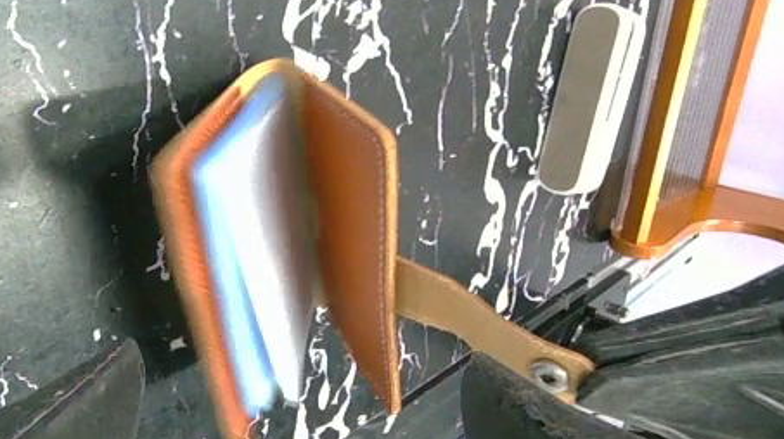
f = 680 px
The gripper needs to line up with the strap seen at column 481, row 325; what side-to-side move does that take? 1.9 inches right to line up with the strap seen at column 481, row 325.
